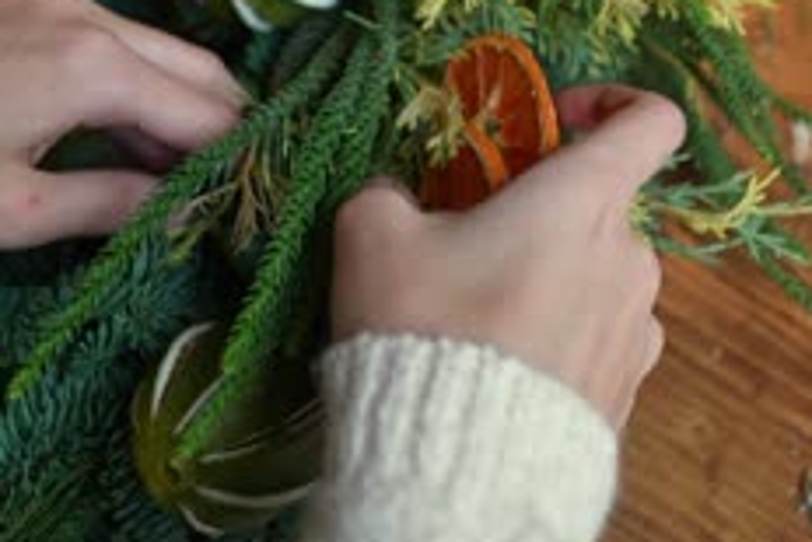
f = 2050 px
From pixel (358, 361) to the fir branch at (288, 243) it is 5 centimeters.
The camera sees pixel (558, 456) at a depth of 54 centimeters.
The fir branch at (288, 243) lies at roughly 59 centimeters from the camera.
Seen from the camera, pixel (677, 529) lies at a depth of 64 centimeters.
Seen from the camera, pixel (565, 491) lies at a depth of 54 centimeters.
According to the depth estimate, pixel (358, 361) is 55 centimeters from the camera.
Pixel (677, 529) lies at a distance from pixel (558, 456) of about 11 centimeters.
